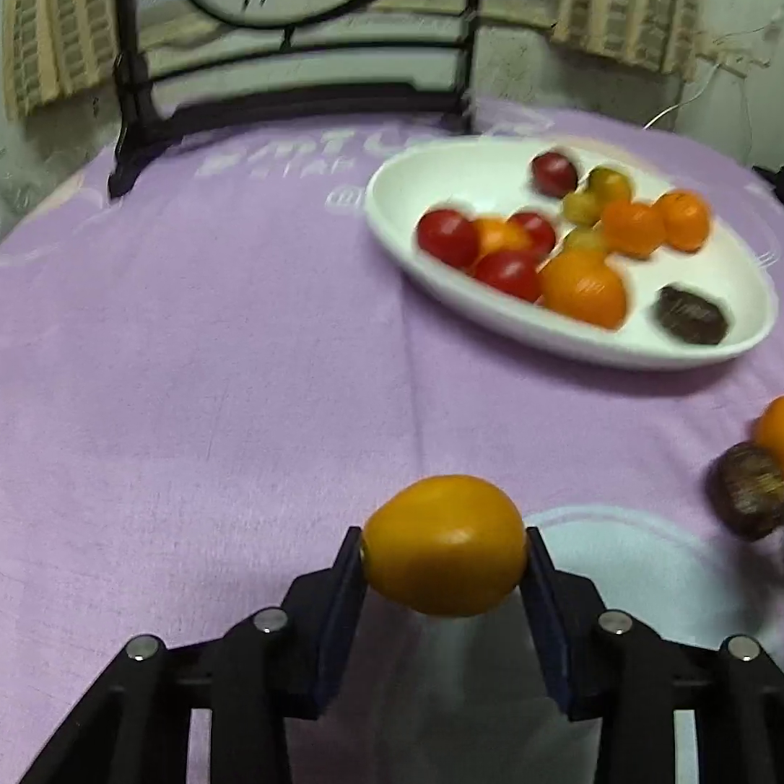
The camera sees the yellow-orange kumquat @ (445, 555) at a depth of 10 cm.
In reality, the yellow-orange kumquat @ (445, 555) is 4 cm wide.
